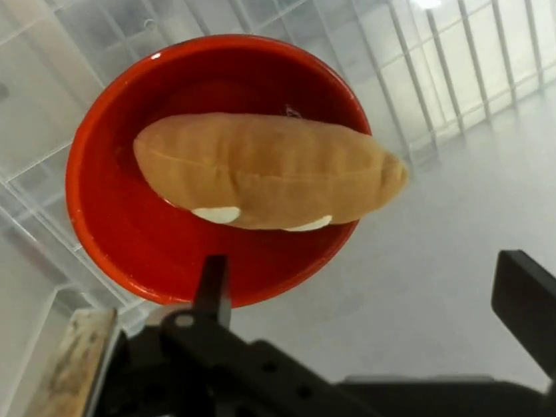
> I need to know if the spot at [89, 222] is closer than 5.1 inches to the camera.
no
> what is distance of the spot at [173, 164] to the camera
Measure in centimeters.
25.0 centimeters
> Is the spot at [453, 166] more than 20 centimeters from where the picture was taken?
yes
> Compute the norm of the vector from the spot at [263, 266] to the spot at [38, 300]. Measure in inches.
5.5 inches
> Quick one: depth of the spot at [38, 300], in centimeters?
30.0 centimeters
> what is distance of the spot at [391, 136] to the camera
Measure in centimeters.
32.7 centimeters
